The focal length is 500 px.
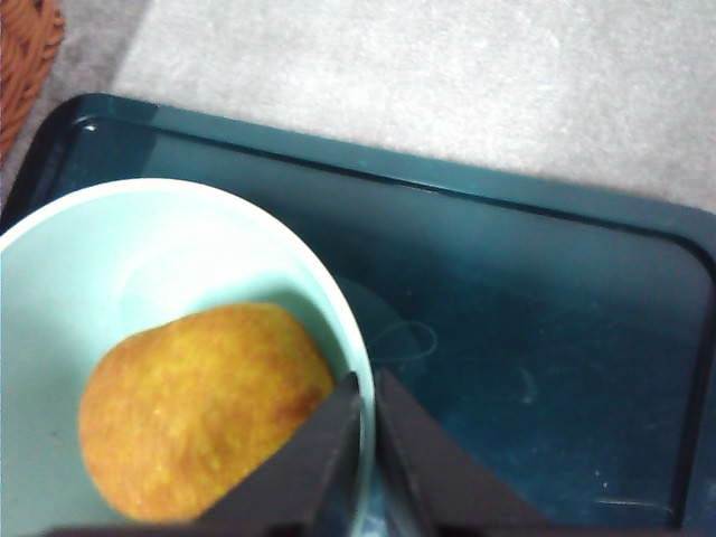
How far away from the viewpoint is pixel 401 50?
19.2 centimetres

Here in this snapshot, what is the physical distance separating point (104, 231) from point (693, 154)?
18.0 centimetres

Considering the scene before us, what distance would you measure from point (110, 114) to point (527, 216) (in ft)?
0.552

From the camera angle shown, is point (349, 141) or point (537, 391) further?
point (349, 141)

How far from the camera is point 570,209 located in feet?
0.528

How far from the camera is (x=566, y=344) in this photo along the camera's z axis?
0.155m

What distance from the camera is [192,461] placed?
11.9 centimetres

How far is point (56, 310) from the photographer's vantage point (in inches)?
5.84

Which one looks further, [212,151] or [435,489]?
[212,151]

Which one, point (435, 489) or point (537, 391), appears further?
point (537, 391)

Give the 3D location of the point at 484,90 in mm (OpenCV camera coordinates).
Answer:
(42, -64, 182)

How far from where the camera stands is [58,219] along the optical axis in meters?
0.130

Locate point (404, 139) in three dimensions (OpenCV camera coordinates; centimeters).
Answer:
(1.4, -4.7, 18.4)

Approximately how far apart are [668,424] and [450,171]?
10.1 centimetres

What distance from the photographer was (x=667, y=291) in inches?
6.01

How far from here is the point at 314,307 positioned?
137mm

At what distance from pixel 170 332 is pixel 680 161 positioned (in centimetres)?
16.3

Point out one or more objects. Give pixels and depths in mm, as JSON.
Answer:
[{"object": "orange-yellow fruit", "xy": [203, 408], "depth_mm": 121}]
